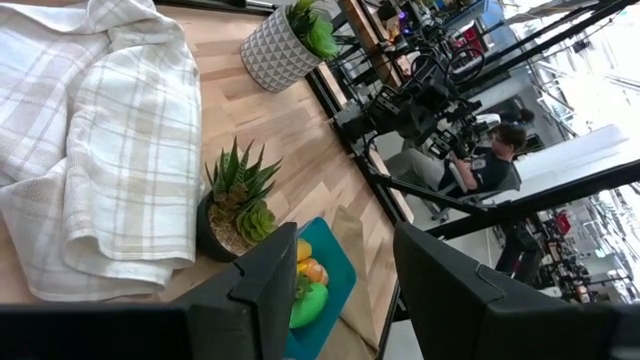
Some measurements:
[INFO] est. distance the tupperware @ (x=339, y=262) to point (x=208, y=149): 276 mm.
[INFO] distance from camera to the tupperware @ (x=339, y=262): 542 mm.
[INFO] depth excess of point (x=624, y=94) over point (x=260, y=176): 3622 mm.
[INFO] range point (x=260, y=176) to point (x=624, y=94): 5402 mm.
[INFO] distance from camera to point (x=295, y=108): 744 mm.
